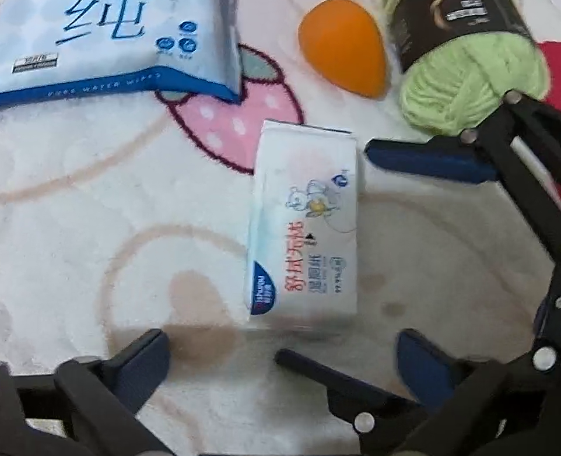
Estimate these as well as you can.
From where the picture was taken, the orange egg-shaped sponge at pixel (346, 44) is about 7.3 inches away.
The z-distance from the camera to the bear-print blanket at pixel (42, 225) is 6.0 inches.
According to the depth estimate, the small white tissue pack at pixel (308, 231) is 6.5 inches from the camera.
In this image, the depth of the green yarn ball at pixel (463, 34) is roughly 6.7 inches.
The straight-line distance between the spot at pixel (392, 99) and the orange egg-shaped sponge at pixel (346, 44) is 1.8 inches.
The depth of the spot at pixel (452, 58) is 6.9 inches.
